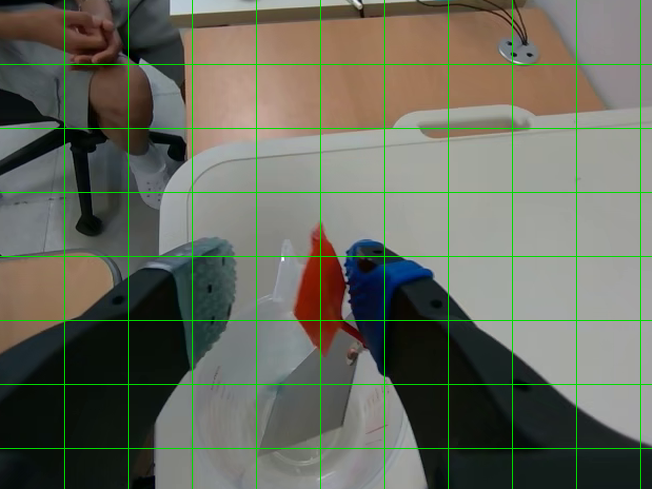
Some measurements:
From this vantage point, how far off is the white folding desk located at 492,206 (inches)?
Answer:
12.8 inches
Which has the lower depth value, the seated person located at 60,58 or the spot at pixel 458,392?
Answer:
the spot at pixel 458,392
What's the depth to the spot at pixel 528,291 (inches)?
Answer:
11.6 inches
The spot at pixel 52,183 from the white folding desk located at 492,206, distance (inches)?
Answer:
60.8 inches
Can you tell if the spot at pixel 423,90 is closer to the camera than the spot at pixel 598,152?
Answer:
no
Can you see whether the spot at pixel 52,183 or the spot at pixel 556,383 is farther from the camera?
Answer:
the spot at pixel 52,183
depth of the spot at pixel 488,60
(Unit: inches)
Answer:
28.4 inches
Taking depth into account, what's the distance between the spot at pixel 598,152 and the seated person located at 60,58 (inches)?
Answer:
36.3 inches
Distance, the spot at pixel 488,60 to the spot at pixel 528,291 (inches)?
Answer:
22.7 inches
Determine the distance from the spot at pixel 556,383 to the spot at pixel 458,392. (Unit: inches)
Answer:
9.9 inches
